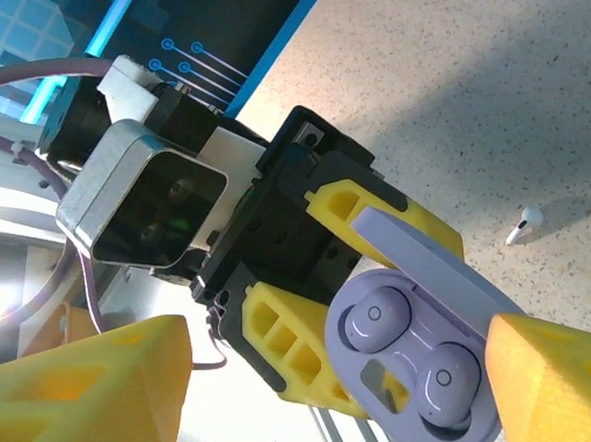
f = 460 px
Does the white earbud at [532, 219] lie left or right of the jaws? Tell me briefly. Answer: Going by the photo, right.
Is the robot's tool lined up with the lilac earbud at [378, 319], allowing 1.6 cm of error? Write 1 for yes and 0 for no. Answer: 0
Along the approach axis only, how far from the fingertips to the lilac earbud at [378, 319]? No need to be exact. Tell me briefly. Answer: Estimated 3 cm.
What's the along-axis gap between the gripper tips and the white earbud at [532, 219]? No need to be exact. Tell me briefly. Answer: 20 cm ahead.
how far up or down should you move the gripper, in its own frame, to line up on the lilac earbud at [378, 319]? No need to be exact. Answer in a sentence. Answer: The up/down move of the end effector in its own frame that lines it up with the lilac earbud at [378, 319] is 3 cm down.
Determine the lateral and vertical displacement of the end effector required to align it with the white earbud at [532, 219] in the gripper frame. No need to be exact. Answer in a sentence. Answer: The gripper should go 14 cm to the right and 10 cm down.
